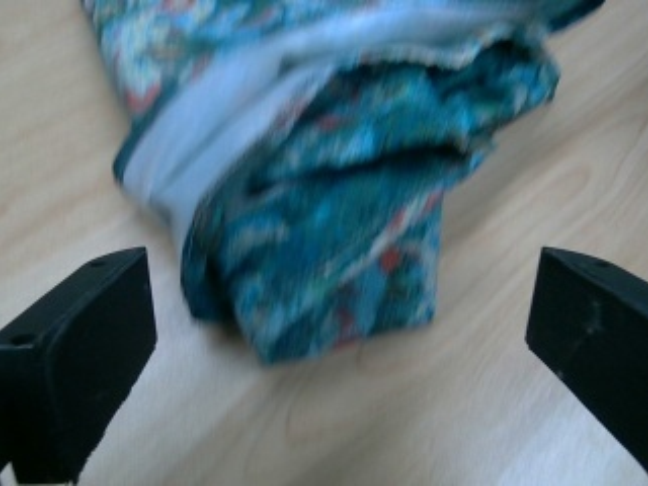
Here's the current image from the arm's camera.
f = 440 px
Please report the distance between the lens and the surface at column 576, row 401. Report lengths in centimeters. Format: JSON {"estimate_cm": 14}
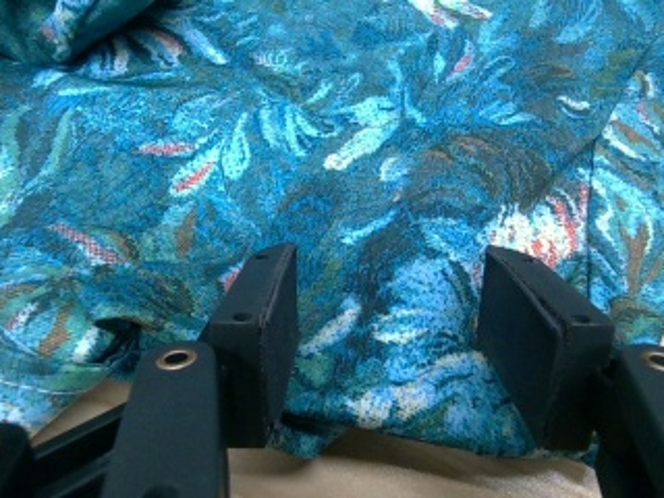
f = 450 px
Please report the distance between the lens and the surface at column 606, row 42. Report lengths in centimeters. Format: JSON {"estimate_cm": 14}
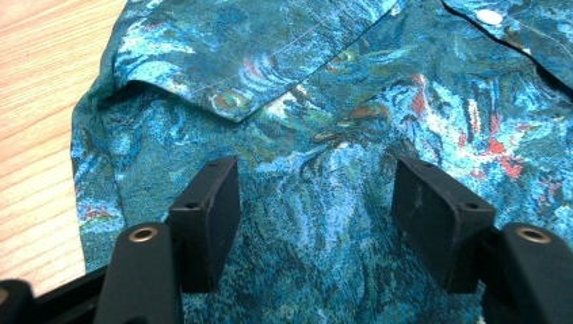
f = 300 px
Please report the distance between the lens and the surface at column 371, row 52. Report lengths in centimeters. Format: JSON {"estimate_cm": 15}
